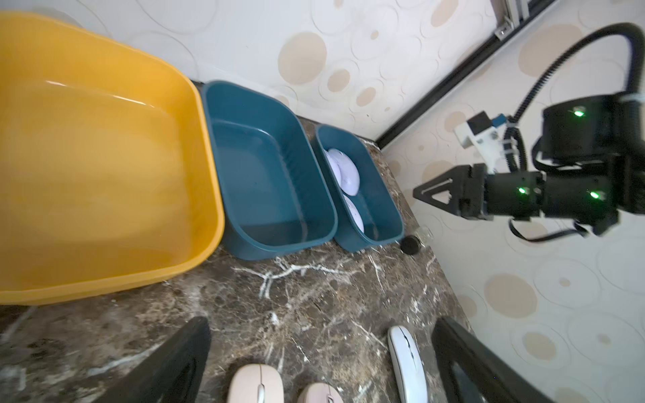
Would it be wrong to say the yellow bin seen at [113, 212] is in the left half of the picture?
no

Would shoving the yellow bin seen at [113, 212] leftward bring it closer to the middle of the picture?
no

